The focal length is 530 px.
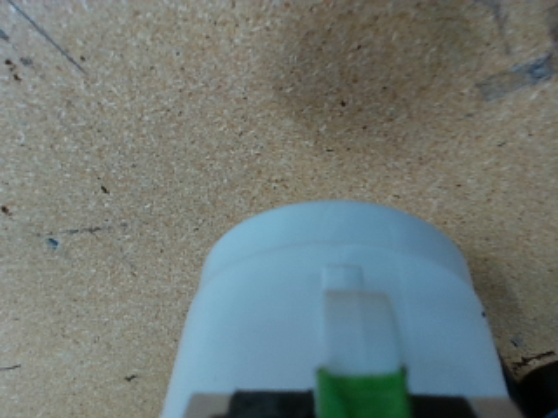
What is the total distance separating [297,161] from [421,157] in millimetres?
56

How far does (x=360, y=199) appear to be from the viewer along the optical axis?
0.254m

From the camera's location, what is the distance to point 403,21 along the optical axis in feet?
0.654

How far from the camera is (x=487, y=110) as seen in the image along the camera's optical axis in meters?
0.228

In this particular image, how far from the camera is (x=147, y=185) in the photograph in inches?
9.33

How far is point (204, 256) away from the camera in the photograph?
0.886 ft

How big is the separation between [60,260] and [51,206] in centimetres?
3.5

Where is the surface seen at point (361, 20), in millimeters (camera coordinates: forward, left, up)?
(198, -27, 69)

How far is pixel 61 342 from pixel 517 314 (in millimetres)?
268

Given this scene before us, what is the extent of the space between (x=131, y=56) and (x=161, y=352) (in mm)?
187

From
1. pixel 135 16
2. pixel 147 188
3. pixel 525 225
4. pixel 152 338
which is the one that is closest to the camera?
pixel 135 16

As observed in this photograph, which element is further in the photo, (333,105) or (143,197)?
(143,197)

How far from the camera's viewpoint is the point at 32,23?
7.35 inches

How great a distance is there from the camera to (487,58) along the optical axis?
0.212 metres

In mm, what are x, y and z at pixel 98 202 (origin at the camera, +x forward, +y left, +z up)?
(241, 85, 2)

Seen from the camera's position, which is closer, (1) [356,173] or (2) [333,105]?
(2) [333,105]

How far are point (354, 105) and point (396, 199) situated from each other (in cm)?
5.8

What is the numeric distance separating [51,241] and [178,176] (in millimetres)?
72

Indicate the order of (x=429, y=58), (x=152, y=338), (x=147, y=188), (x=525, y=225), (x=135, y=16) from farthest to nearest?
(x=152, y=338), (x=525, y=225), (x=147, y=188), (x=429, y=58), (x=135, y=16)

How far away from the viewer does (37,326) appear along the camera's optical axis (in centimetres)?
29.3

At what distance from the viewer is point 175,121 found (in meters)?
0.217

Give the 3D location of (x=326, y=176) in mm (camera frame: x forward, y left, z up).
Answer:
(244, -18, 14)

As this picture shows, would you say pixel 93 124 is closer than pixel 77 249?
Yes
